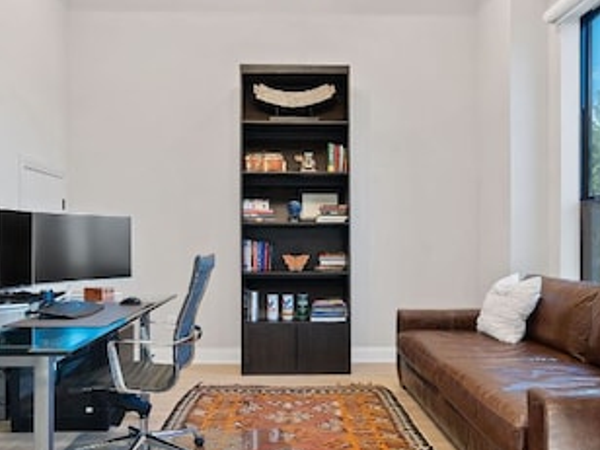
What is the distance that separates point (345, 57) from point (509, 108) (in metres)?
1.47

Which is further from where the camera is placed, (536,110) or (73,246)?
(536,110)

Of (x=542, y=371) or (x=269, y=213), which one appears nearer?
(x=542, y=371)

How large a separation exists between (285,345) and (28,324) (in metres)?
2.71

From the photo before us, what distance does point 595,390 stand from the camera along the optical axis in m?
2.25

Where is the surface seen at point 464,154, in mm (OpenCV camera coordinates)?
(1403, -589, 5950)

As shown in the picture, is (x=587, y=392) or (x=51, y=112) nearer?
(x=587, y=392)

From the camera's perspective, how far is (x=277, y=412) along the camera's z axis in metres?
4.12

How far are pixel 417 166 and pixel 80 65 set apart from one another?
2.96 m

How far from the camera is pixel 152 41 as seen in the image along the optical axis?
233 inches

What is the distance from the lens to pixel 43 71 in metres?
5.27

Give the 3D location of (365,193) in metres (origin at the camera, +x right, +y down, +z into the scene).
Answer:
(0.55, -0.26, 5.91)

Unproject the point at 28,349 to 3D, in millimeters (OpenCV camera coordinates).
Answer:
(-897, 414, 2249)

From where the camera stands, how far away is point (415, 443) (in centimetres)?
346

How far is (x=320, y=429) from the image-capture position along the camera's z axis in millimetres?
3732

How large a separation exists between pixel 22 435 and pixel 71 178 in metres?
2.68

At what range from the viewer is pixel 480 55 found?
5897mm

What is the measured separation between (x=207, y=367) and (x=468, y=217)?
2.54 metres

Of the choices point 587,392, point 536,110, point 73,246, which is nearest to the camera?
point 587,392

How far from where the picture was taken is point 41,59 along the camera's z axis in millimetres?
5226

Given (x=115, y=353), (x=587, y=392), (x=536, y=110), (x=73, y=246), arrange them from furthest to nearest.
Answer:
(x=536, y=110)
(x=73, y=246)
(x=115, y=353)
(x=587, y=392)

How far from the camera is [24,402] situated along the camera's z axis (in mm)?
3712

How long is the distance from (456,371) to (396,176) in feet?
9.43
